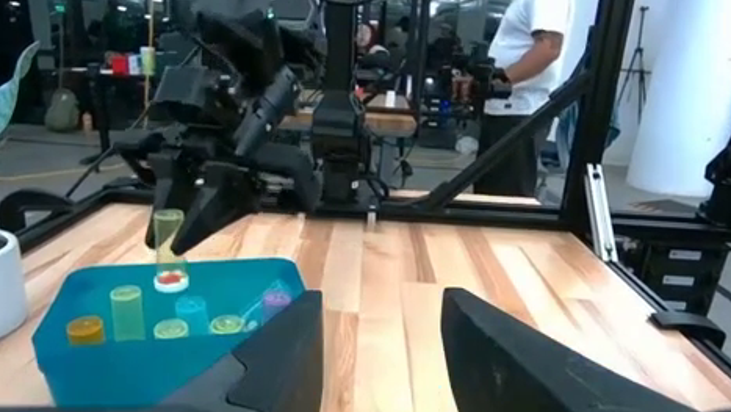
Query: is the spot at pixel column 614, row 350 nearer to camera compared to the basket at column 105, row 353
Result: nope
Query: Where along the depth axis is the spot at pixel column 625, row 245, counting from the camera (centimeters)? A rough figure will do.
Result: About 79 centimeters from the camera.
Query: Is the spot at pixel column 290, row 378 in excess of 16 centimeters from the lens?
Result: nope
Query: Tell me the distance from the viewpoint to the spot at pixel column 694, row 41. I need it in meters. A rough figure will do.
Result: That's 3.60 meters.
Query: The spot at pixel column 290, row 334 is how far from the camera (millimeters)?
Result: About 81 millimeters from the camera.
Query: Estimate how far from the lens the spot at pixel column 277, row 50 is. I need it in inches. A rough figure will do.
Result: The depth is 17 inches.
